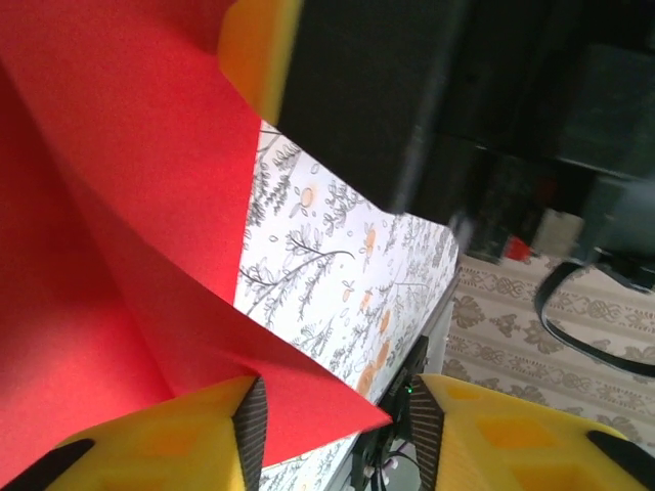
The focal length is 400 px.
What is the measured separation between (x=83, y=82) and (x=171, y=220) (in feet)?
0.136

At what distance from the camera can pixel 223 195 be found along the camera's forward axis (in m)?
0.134

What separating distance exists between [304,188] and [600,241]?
0.123 m

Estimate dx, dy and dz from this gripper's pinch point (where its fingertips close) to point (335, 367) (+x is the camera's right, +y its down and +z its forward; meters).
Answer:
(0.001, 0.046, 0.171)

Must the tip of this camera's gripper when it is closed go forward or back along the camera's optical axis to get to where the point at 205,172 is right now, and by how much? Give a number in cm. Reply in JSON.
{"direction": "forward", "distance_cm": 3.1}

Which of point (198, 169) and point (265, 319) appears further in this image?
point (265, 319)

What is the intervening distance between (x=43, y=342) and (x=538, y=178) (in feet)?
0.386

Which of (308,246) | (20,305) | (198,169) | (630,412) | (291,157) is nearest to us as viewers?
(20,305)

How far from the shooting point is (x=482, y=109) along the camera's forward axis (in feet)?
0.283

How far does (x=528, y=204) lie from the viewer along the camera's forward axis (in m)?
0.086

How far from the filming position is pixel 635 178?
2.73 inches

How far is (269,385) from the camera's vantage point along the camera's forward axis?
0.303 feet

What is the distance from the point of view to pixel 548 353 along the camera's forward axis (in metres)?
0.636

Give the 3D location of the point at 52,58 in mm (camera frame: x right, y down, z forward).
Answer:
(-57, -38, 81)

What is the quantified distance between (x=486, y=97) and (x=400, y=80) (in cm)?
1.9

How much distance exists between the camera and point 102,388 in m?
0.106

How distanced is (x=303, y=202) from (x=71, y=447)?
5.23 inches

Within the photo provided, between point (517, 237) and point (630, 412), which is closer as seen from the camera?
point (517, 237)

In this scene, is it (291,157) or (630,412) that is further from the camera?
(630,412)

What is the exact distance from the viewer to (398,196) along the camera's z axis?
0.292 ft

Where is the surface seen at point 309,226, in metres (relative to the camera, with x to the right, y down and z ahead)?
(-0.010, -0.009, 0.192)

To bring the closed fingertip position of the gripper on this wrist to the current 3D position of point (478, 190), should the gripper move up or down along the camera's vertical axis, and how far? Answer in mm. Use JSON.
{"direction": "up", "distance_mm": 47}

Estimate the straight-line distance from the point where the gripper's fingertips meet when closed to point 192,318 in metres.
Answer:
0.039

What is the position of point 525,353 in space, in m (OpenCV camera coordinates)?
(0.322, 0.178, 0.656)

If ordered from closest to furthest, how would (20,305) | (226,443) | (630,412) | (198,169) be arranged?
(226,443) < (20,305) < (198,169) < (630,412)

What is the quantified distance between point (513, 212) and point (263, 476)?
19.1 cm

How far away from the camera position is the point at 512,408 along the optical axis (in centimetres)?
7.1
